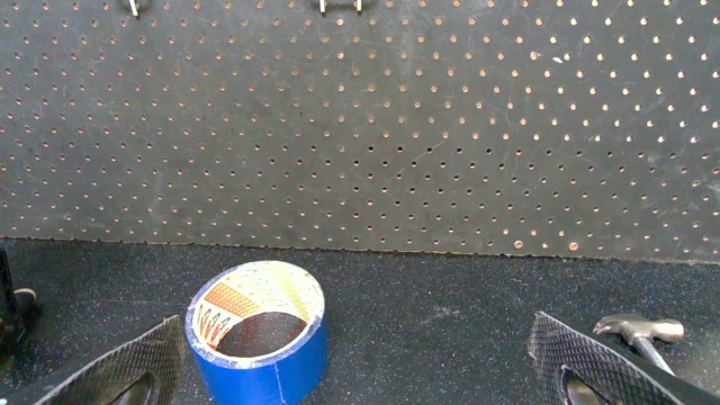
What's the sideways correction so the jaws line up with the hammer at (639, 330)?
right: 202 millimeters

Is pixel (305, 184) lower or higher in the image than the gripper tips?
higher

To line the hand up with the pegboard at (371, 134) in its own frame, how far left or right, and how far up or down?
right: 7 millimeters, down: 24 millimeters

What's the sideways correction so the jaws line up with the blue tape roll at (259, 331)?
left: 79 millimeters

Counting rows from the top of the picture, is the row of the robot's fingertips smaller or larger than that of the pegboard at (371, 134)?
larger

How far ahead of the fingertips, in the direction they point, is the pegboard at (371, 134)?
242 millimeters

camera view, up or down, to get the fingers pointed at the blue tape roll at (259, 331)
down

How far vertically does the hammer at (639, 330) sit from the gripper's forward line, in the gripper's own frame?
down: 131 millimeters

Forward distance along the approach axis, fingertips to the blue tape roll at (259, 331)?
130 millimeters

